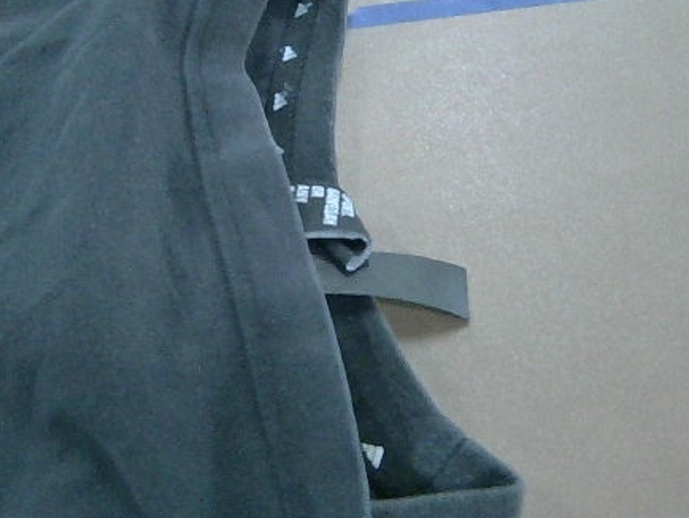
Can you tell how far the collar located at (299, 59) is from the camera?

approx. 24.2 cm

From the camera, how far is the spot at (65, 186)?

approx. 19.3 cm

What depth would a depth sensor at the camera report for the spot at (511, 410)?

approx. 18.8 cm

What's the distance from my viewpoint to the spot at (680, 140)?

approx. 22.6 cm

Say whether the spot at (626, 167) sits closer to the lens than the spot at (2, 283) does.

no

